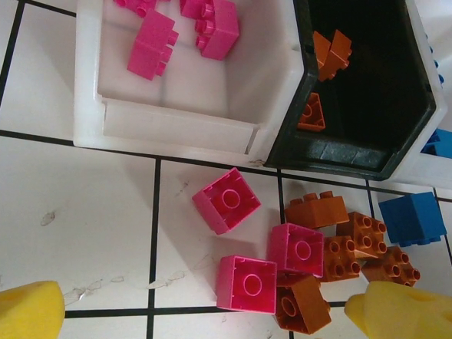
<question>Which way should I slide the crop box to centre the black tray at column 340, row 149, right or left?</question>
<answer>right</answer>
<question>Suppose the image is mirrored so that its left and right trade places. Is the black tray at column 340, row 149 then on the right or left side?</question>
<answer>left</answer>
